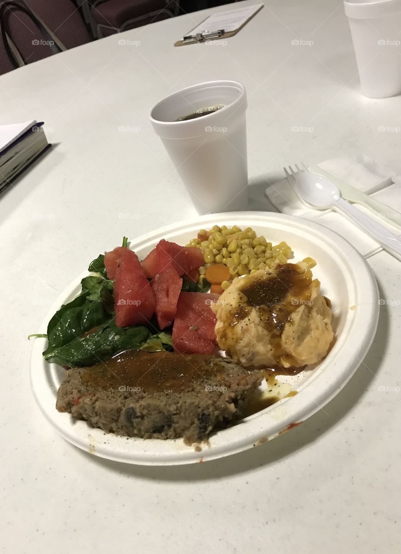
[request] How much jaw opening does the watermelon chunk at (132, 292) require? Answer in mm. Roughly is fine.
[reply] 29 mm, roughly.
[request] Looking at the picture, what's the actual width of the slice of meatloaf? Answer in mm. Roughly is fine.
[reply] About 56 mm, judging by the image.
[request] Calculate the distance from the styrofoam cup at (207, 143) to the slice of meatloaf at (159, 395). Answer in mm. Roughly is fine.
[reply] That's roughly 224 mm.
